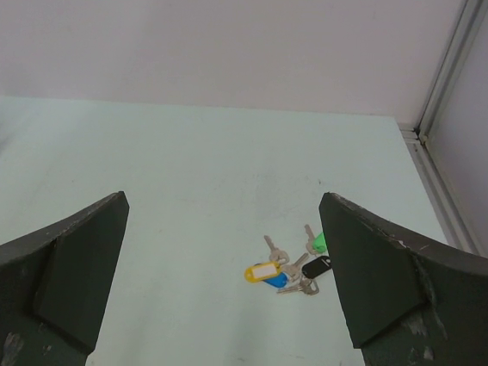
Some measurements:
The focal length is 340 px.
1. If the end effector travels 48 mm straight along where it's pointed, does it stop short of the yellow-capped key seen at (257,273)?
yes
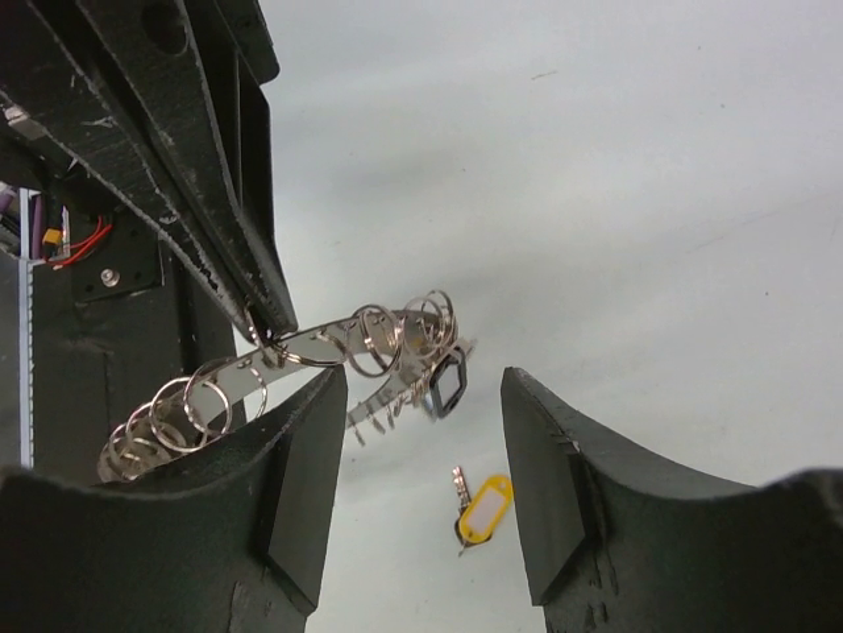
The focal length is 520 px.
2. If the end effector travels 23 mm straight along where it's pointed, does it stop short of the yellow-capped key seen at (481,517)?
yes
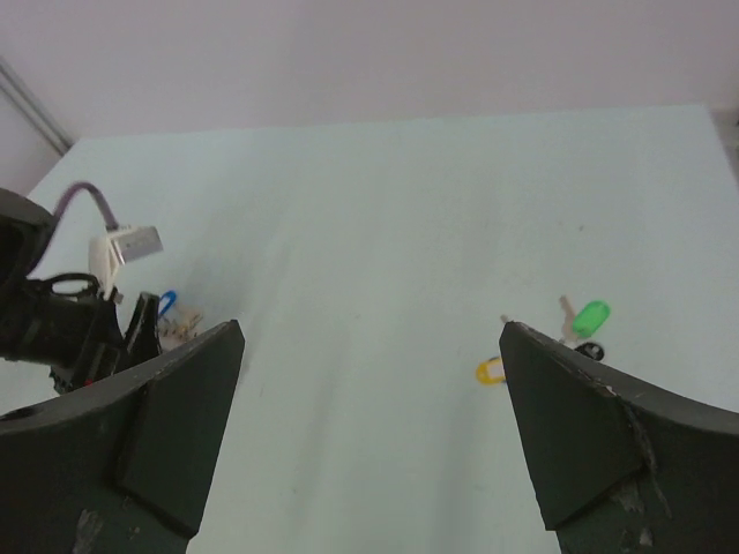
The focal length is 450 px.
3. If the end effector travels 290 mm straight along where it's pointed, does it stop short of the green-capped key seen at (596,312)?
no
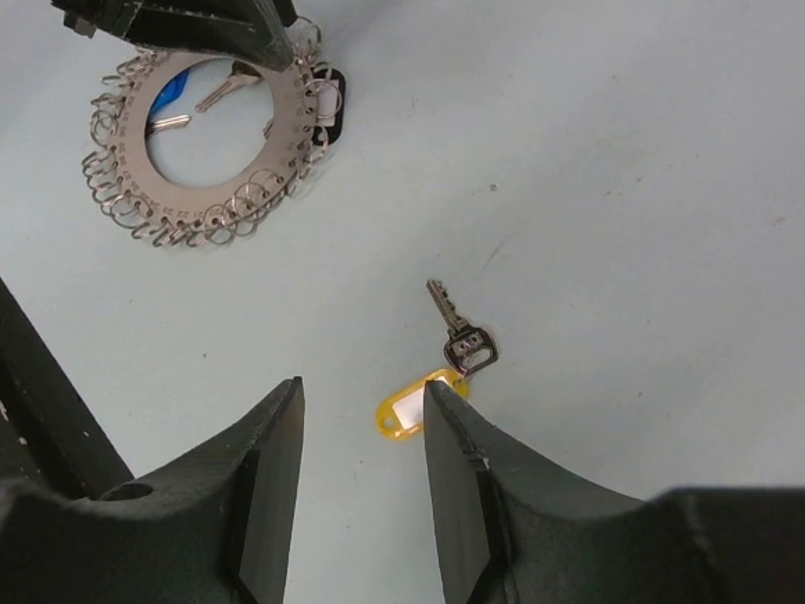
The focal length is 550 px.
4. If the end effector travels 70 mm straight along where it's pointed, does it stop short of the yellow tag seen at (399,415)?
no
